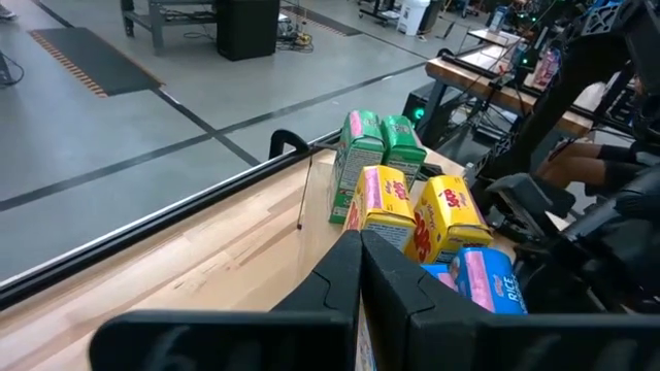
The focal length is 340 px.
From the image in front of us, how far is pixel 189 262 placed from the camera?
20.33 inches

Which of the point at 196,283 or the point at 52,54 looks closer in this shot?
the point at 196,283

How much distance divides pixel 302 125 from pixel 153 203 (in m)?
1.39

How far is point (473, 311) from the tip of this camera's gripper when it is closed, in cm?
5.3

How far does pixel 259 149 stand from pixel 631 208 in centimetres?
228.4

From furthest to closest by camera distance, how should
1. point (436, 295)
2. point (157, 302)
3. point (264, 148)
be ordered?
1. point (264, 148)
2. point (157, 302)
3. point (436, 295)

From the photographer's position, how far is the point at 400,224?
27.0 centimetres

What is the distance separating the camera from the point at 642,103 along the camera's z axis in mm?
297

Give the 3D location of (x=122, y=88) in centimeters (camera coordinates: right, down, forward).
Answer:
(-169.4, -81.0, 267.0)

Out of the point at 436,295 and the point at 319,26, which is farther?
the point at 319,26

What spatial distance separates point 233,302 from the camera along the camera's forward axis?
0.48m

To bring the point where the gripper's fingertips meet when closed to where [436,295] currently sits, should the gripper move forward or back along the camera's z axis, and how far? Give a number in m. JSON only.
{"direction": "back", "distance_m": 0.045}

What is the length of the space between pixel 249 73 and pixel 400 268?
3651 millimetres

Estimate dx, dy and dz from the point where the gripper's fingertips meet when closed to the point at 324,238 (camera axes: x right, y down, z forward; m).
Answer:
(-0.020, 0.042, 0.296)

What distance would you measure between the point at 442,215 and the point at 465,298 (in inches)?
8.84

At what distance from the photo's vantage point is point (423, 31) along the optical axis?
5842 millimetres

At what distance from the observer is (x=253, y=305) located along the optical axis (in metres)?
0.48

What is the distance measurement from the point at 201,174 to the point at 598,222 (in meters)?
2.05

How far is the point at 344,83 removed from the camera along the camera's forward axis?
371.1 centimetres

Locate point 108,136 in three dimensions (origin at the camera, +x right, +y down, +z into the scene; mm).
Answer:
(-1452, -337, 2153)

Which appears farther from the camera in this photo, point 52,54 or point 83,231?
point 52,54

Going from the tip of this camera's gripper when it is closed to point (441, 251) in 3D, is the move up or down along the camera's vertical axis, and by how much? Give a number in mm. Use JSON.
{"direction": "down", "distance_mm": 34}

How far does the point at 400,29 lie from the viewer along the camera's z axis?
5950mm

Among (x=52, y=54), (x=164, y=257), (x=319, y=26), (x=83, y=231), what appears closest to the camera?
(x=164, y=257)

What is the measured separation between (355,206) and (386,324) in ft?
0.82

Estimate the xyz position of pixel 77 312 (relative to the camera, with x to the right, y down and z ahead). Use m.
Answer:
(-0.326, 0.160, 0.424)

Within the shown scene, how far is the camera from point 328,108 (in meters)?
3.14
